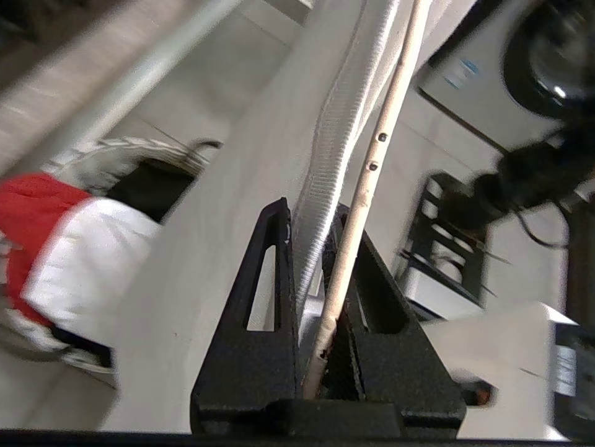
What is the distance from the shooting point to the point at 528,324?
15.80 inches

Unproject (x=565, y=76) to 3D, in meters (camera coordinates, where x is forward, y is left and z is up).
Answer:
(1.333, -0.846, 0.466)

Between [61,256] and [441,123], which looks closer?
[61,256]

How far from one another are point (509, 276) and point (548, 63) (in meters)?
0.701

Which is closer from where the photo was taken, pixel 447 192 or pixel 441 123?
pixel 447 192

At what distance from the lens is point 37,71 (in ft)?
2.345

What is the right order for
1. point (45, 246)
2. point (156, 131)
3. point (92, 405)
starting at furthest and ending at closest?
point (156, 131), point (92, 405), point (45, 246)

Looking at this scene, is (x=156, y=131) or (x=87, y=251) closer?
(x=87, y=251)

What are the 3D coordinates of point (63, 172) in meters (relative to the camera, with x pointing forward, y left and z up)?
(0.622, 0.375, 0.082)

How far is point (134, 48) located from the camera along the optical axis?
0.844 m

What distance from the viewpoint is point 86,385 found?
2.451 ft

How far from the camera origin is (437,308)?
0.612 meters

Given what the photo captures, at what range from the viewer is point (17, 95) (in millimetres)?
690

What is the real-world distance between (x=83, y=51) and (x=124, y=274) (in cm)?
50.4

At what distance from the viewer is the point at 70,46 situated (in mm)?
765

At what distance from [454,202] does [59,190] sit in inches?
24.84

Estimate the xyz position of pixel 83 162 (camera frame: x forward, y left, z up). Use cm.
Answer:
(64.1, 35.1, 10.0)

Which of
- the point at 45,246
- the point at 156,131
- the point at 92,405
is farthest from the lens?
the point at 156,131

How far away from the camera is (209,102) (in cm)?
125.9

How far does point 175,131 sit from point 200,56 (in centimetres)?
33.5

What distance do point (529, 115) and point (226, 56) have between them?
106.2 centimetres

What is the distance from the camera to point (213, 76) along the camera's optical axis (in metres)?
1.314

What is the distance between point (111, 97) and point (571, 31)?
1.338 m
